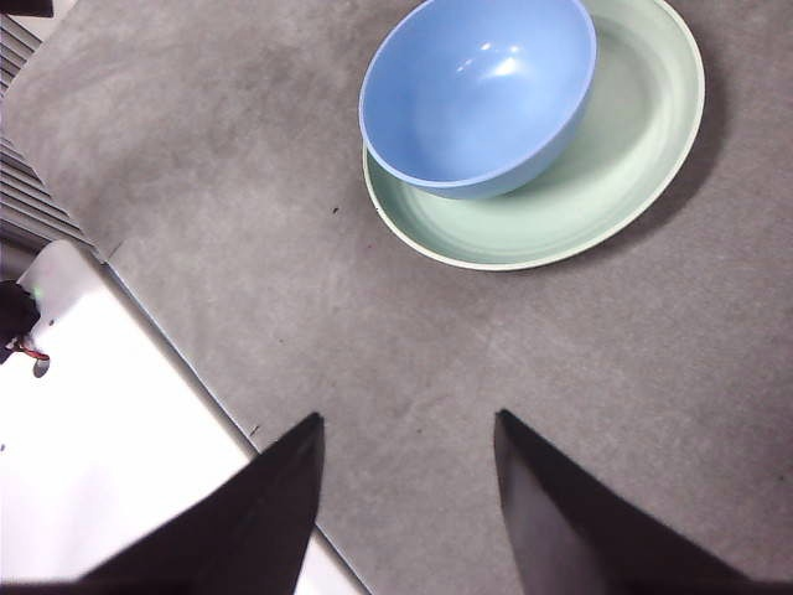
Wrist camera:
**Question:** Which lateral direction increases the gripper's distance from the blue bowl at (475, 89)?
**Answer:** left

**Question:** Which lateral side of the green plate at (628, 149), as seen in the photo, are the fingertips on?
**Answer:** left

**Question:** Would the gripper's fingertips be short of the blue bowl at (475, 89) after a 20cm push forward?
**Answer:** yes

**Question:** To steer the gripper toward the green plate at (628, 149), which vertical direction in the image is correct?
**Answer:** up

